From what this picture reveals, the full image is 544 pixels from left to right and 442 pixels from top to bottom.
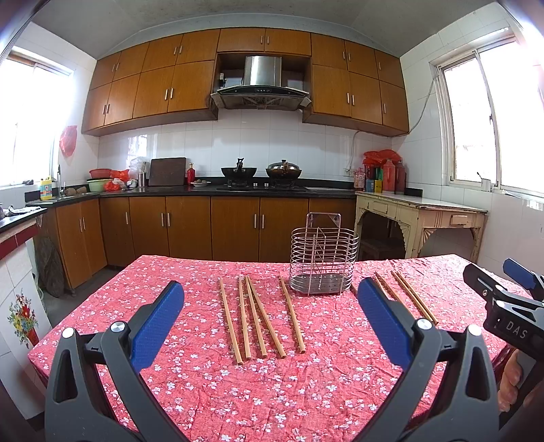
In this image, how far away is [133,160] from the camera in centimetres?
188.3

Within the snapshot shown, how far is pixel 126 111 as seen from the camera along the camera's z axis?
1498 mm

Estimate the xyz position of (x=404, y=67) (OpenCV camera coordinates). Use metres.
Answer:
(1.506, -1.733, 1.524)

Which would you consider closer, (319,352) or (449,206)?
(319,352)

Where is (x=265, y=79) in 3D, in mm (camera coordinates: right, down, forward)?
(-56, -1305, 1612)

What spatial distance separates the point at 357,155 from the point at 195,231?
1.842 metres

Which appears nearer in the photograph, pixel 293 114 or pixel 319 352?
pixel 319 352

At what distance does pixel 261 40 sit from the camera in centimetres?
146.1

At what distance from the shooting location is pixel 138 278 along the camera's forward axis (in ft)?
1.411

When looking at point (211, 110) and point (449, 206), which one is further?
point (211, 110)

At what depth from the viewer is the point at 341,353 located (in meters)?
0.257

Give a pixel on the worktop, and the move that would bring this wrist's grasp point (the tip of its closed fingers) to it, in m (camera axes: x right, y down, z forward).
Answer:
[272,391], offset (0.001, 0.173, 0.063)

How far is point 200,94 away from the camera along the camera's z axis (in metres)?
1.545

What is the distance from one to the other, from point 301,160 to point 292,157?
3.84 inches

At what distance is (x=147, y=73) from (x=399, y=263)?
2.460m

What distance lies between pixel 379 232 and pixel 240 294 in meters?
1.593

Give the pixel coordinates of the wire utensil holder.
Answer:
(323, 264)

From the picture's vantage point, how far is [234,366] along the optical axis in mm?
233

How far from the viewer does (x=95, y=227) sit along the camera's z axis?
141.8cm
